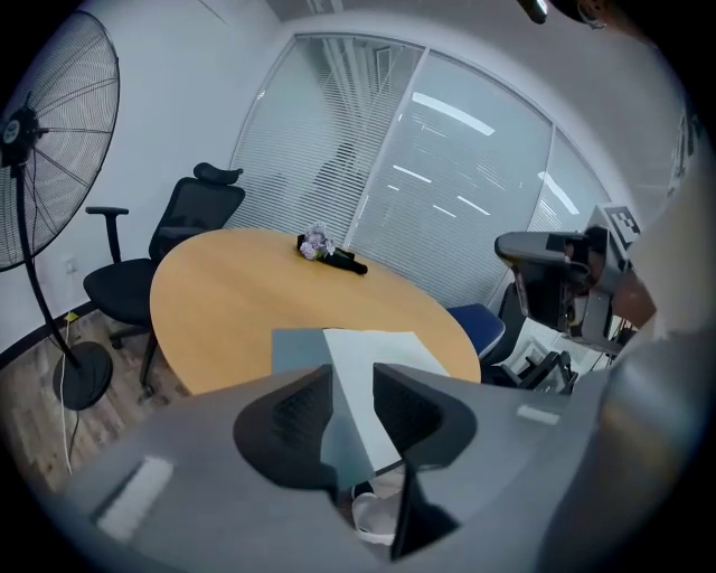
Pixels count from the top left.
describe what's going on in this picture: a fisheye view from a gripper facing a light wooden table in an office room, with a pale folded sheet or folder between its jaws and chairs around the table.
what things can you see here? a wooden table, a bunch of flowers in dark wrapping, office chairs, a big black fan, windows with blinds and a gripper.
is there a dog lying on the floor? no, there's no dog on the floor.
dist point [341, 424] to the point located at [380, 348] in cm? around 15.5 centimeters
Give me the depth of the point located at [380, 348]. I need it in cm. around 28.5 centimeters
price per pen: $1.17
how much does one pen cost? $1.17
